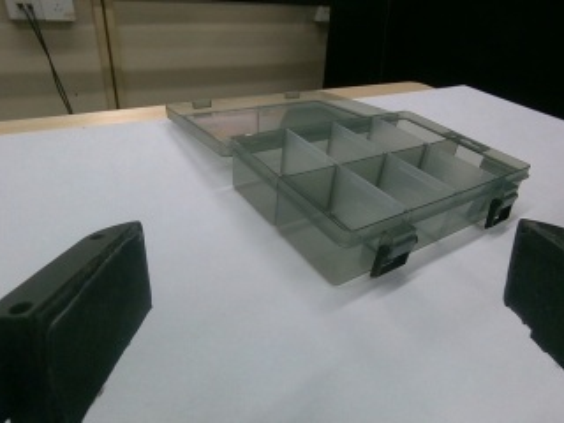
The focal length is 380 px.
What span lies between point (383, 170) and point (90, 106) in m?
1.381

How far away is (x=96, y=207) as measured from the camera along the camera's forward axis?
0.261 m

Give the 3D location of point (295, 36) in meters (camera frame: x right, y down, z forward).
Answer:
(0.060, -0.799, 1.739)

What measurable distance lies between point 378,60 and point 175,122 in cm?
127.0

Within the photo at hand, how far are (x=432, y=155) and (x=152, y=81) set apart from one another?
55.12 inches

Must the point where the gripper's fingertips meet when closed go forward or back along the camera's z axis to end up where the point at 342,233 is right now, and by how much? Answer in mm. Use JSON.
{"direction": "forward", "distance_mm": 85}

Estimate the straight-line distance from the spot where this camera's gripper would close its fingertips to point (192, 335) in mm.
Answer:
103

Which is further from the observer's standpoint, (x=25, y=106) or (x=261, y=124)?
(x=25, y=106)

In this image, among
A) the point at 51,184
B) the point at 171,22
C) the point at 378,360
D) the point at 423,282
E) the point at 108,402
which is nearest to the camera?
the point at 108,402

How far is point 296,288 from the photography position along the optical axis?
8.50 inches

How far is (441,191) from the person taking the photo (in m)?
0.251

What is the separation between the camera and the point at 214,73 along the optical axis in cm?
160.3

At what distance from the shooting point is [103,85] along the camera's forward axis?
4.515 feet

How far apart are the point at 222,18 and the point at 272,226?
148.5 cm

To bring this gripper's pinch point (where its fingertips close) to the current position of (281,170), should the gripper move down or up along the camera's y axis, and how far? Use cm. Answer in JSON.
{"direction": "up", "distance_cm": 4.2}

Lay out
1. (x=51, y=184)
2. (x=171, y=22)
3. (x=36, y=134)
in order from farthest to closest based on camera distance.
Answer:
1. (x=171, y=22)
2. (x=36, y=134)
3. (x=51, y=184)

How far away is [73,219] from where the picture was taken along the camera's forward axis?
248 mm

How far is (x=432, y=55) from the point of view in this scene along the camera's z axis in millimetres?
1264

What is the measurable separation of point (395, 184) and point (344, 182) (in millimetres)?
48

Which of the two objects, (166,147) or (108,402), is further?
(166,147)

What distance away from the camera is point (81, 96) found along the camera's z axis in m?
1.348

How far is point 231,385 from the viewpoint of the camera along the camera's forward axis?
164 millimetres

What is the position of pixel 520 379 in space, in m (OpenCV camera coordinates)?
(0.114, 0.080, 0.178)

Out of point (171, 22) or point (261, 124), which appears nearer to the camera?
point (261, 124)

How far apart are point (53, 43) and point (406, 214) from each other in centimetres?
139.4

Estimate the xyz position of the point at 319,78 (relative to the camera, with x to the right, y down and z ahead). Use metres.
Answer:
(0.193, -0.678, 1.945)

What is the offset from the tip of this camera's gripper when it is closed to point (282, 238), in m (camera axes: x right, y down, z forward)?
(-0.011, 0.010, 0.139)
